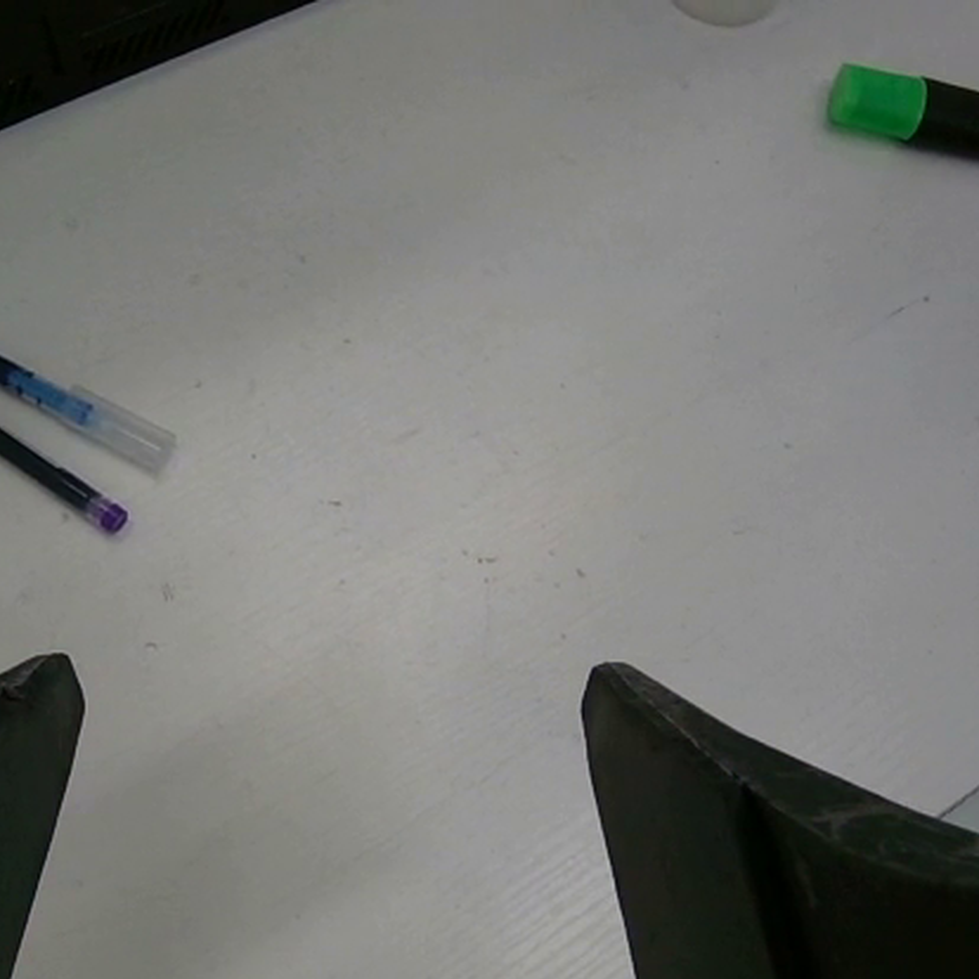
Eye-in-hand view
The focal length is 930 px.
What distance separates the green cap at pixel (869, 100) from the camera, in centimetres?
36.8 cm
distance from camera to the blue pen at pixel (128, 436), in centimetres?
33.0 cm
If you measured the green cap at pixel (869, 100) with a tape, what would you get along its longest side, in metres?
0.035 m
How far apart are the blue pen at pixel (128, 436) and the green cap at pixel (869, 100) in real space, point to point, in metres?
0.321 m
